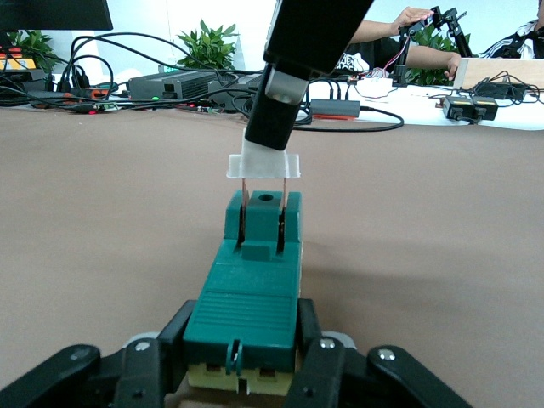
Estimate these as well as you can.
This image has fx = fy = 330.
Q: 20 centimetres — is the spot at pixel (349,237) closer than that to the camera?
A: nope
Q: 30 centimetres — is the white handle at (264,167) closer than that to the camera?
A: yep
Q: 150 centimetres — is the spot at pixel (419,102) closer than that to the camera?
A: yep
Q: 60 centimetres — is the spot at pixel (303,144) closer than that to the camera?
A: yep
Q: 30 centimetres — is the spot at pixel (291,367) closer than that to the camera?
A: yep
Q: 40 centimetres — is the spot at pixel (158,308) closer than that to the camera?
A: yep
